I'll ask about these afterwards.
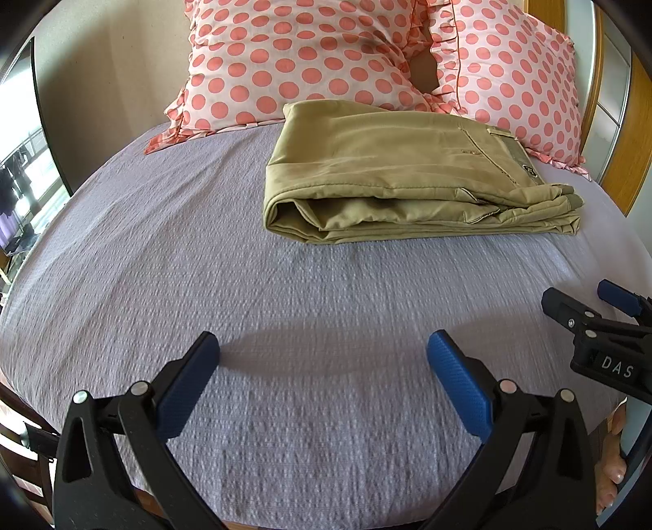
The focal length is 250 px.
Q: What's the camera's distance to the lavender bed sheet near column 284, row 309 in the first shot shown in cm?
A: 12.3 centimetres.
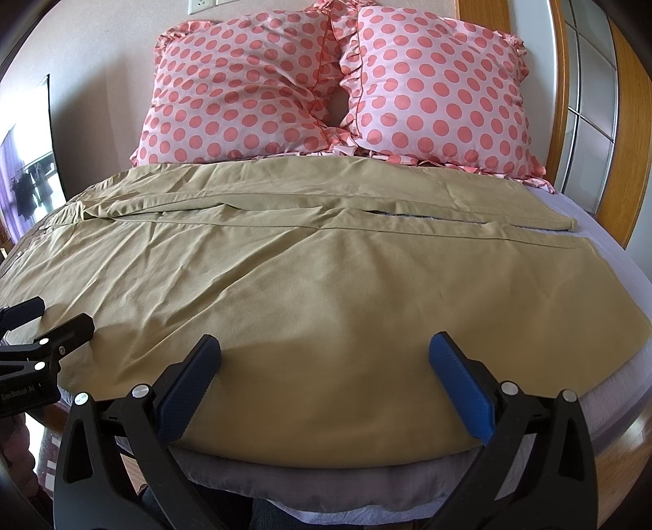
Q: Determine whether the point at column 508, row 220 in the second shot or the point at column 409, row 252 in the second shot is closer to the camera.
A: The point at column 409, row 252 in the second shot.
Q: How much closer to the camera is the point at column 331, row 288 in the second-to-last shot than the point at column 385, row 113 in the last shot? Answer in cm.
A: 22.2 centimetres.
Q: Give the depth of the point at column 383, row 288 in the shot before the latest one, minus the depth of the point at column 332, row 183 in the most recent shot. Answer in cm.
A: -13.6 centimetres.
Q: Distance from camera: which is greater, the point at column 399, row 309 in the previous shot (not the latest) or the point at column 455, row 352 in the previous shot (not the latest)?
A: The point at column 399, row 309 in the previous shot (not the latest).
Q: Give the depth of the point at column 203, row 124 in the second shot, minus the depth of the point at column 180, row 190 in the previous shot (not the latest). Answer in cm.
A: 16.8 centimetres.
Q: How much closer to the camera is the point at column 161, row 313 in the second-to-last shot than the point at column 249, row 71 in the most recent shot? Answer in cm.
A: 25.2 centimetres.
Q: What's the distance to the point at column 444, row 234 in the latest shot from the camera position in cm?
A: 19.5 centimetres.
